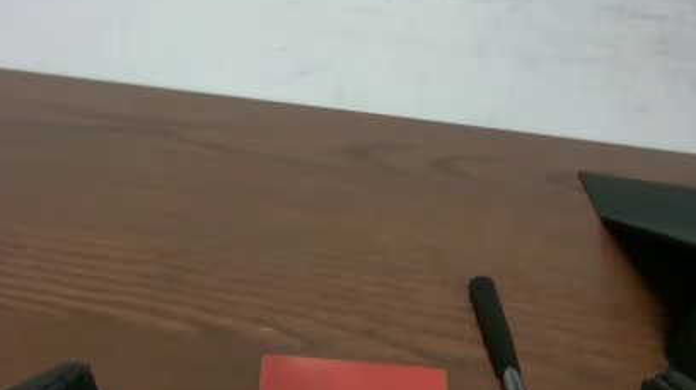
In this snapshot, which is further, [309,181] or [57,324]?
[309,181]

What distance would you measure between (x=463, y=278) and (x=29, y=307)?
0.903ft

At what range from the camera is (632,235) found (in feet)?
1.465

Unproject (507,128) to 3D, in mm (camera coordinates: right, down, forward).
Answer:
(177, -74, 606)

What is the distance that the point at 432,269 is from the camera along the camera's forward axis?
39.2 cm

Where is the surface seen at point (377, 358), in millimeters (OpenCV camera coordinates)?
(18, 94, 318)

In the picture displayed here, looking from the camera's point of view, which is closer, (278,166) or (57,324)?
(57,324)

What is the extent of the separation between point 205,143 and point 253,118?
73 millimetres

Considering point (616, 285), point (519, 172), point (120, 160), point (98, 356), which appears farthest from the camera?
point (519, 172)

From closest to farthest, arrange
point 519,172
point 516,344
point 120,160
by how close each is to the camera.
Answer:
point 516,344 → point 120,160 → point 519,172

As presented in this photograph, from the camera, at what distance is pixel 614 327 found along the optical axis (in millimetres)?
354

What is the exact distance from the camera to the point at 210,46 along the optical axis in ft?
1.989

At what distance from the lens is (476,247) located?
41.8 cm

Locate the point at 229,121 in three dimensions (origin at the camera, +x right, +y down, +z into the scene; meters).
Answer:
(-0.120, -0.075, 0.574)

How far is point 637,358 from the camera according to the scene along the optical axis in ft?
1.086

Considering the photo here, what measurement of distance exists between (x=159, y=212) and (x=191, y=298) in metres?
0.107

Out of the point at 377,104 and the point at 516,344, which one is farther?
the point at 377,104

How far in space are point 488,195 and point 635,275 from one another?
13.7 cm

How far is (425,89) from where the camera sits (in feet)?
1.957

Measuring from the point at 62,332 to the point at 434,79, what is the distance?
423 millimetres

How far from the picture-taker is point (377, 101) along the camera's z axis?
61.2cm

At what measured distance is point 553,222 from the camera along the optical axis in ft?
1.496

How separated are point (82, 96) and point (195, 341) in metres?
0.393
